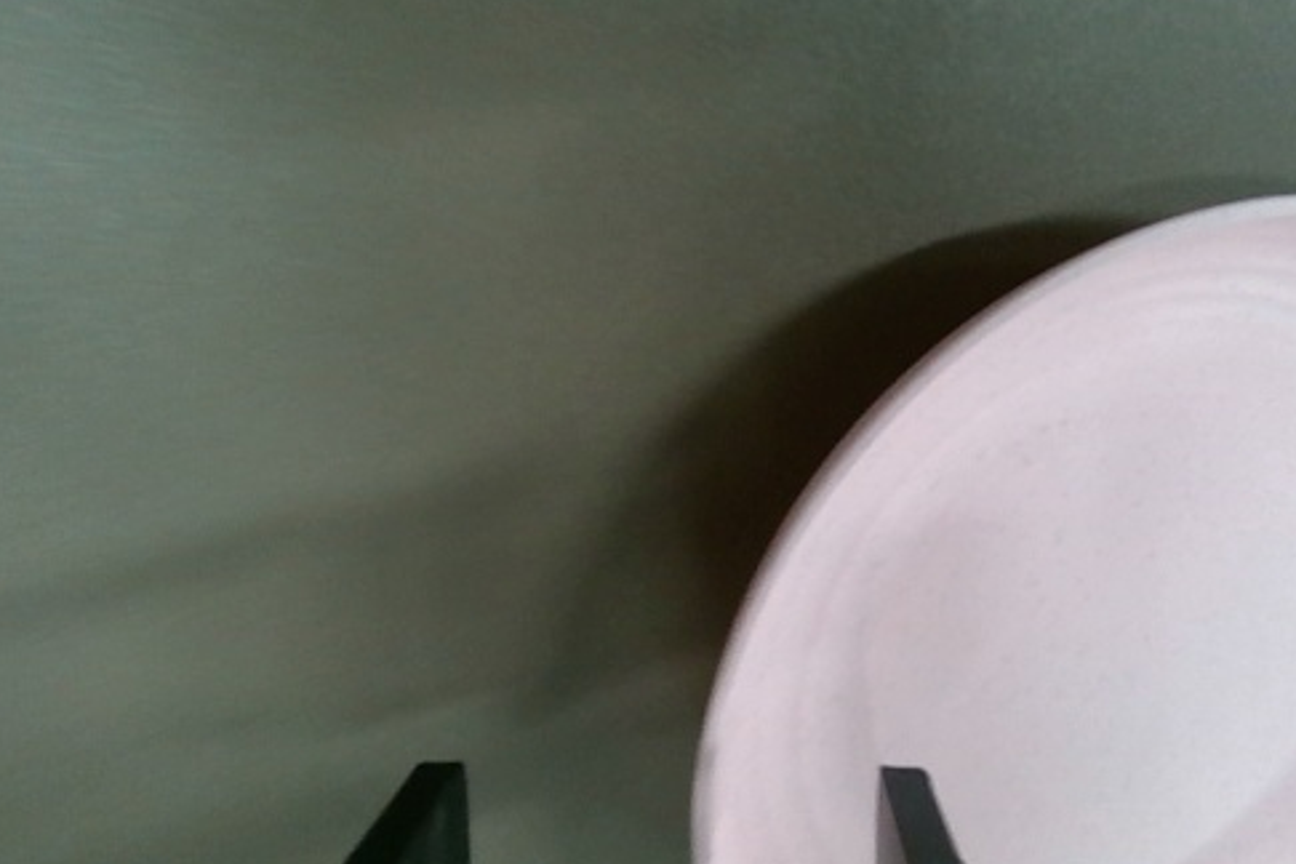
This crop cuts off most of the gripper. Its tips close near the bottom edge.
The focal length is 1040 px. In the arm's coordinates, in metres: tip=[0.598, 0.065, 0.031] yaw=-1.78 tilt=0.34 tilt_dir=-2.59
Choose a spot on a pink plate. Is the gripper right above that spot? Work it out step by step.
Pink plate: at (1190, 564)
Going straight down, the gripper lands at: (635, 733)
Gap right in the picture ≈ 0.115 m
Gap up in the picture ≈ 0.021 m
Picture right, in the arm's axes = (cos(yaw), sin(yaw)) = (cos(-1.78), sin(-1.78)) = (-0.208, -0.978)
Picture up, in the arm's axes = (-sin(yaw), cos(yaw)) = (0.978, -0.208)
Move = gap right * picture right + gap up * picture up = 0.115 * (-0.208, -0.978) + 0.021 * (0.978, -0.208) = (-0.003, -0.117) m
Target = tip + move = (0.598, 0.065) + (-0.003, -0.117) = (0.595, -0.052) m
Distance to move = sqrt((-0.003)^2 + (-0.117)^2) = 0.117 m
Lined up (within 0.02 m)? 0.117 >= 0.02, so no
